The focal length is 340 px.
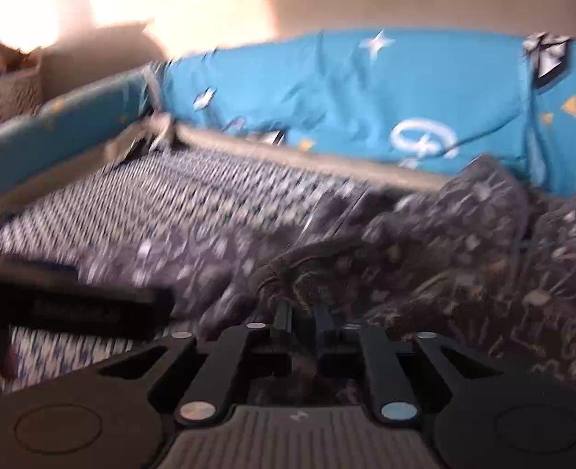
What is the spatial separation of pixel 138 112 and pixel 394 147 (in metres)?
0.521

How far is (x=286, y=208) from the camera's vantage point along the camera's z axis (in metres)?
0.346

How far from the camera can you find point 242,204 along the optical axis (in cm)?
36.3

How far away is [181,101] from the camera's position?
0.619 m

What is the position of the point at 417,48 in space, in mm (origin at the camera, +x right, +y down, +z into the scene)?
(143, -207, 322)

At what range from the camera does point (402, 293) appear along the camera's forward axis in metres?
0.217

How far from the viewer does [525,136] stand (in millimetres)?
264

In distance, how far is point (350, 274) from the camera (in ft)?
0.713

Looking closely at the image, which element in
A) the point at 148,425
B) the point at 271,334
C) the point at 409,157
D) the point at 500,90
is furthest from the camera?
the point at 409,157

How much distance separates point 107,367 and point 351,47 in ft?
1.375

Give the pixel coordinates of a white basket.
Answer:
(0,93)

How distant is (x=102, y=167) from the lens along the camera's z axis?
55.8 cm

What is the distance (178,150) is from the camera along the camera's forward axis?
0.566 meters

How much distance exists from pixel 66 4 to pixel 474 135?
3.296 feet

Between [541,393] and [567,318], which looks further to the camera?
[567,318]

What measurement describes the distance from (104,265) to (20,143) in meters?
0.376

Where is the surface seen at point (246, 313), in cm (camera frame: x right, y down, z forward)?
(-2.5, 4.8, 20.4)

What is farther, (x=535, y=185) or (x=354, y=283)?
(x=535, y=185)
